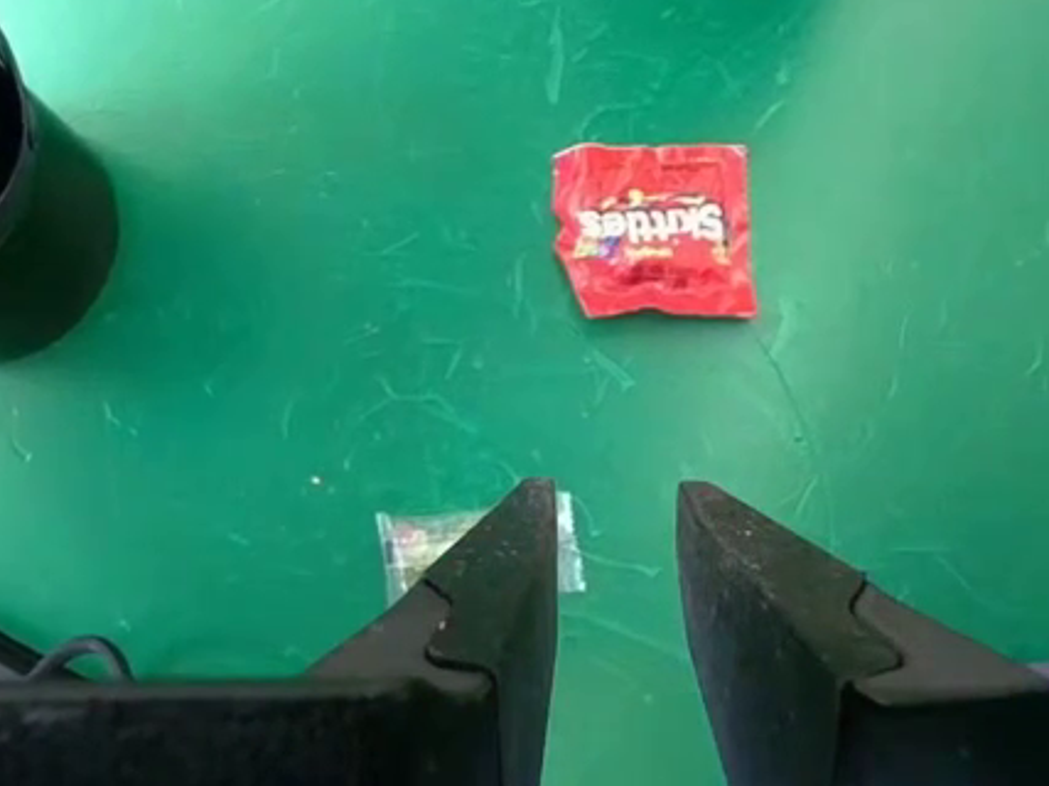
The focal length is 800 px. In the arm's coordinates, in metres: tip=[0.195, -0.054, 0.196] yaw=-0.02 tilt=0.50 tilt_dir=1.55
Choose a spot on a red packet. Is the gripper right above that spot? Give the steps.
Red packet: at (647, 200)
Spot straight below the gripper: (578, 506)
Offset right in the picture: about 0.029 m
Offset up in the picture: about 0.120 m
Picture right, in the arm's axes = (cos(yaw), sin(yaw)) = (cos(-0.02), sin(-0.02)) = (1.000, -0.020)
Picture up, in the arm's axes = (-sin(yaw), cos(yaw)) = (0.020, 1.000)
Move = offset right * picture right + offset up * picture up = 0.029 * (1.000, -0.020) + 0.120 * (0.020, 1.000) = (0.031, 0.119) m
Goal = tip + move = (0.195, -0.054) + (0.031, 0.119) = (0.226, 0.065) m
Length of the move = sqrt(0.031^2 + 0.119^2) = 0.123 m
Lined up (within 0.02 m)? 0.123 >= 0.02, so no
